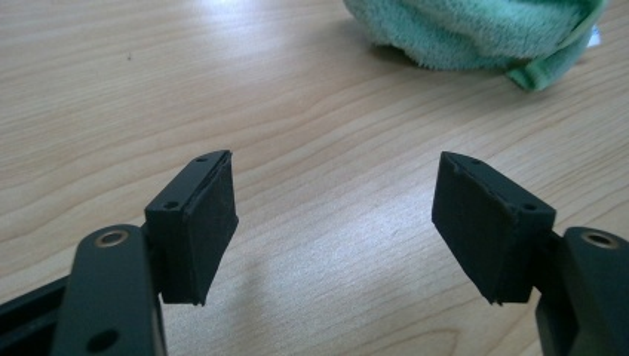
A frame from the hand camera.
Looking at this photo, what's the depth of pixel (276, 135) in cm? No need to be exact. Answer in a sentence.
In this image, the depth of pixel (276, 135) is roughly 17 cm.
What is the distance between the camera and pixel (401, 165) in cm? No need to be exact. Answer in a sentence.
The range from the camera to pixel (401, 165) is 16 cm.
Can you see whether pixel (401, 282) or pixel (561, 297) is farther from the camera? Answer in a sentence.
In terms of distance to the camera, between pixel (401, 282) and pixel (561, 297) the larger belongs to pixel (401, 282).
Report the depth value at pixel (309, 313). Use cm. No need to be exact. Answer in a sentence.
Relative to the camera, pixel (309, 313) sits at a depth of 12 cm.
Depth reading at pixel (307, 236) in cm? No need to be exact. Answer in a sentence.
Pixel (307, 236) sits 14 cm from the camera.
Please report the distance between the lens and pixel (209, 300). Use cm. No need to be exact. Answer in a sentence.
The camera depth at pixel (209, 300) is 12 cm.
